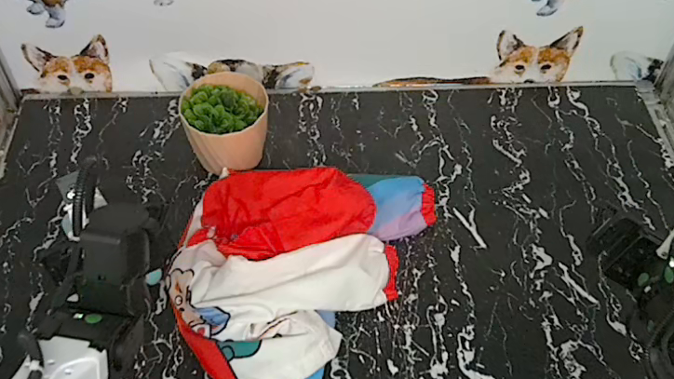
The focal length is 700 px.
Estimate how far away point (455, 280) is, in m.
1.000
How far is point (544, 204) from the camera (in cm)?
109.2
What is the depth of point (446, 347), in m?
0.931
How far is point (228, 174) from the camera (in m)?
1.072
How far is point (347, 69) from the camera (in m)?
1.264
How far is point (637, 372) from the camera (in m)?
0.913
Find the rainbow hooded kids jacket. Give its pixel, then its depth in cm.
(271, 258), 92.3 cm
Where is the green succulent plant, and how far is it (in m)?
(212, 110), 1.042 m
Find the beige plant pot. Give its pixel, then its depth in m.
(221, 154), 1.054 m
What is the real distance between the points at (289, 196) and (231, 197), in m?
0.091
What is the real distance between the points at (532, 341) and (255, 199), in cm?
43.3
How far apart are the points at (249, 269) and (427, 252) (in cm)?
28.0
